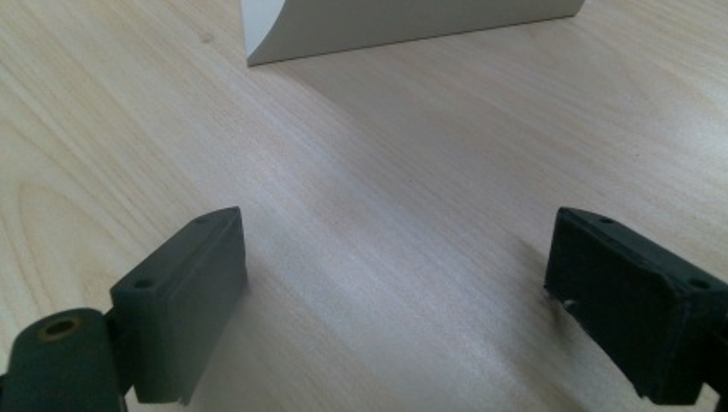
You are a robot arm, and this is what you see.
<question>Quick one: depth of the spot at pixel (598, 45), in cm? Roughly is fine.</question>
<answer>Around 15 cm.</answer>
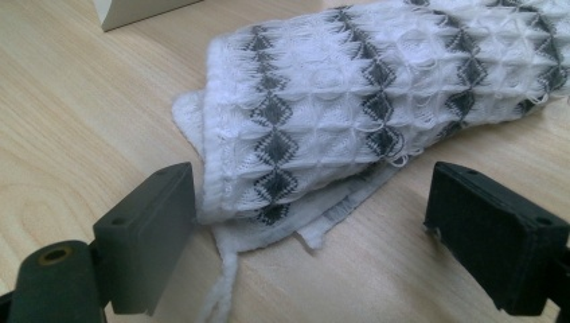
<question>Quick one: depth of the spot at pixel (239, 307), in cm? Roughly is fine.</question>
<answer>Around 9 cm.</answer>
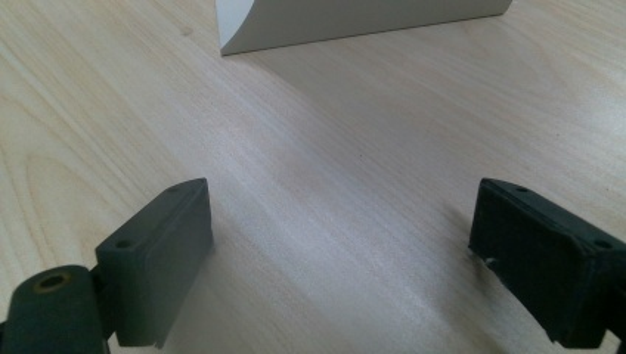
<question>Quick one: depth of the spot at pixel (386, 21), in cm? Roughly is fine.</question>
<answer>Around 15 cm.</answer>
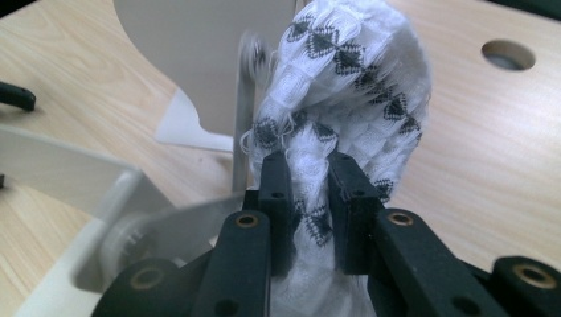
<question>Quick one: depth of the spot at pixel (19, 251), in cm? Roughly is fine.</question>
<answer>Around 21 cm.</answer>
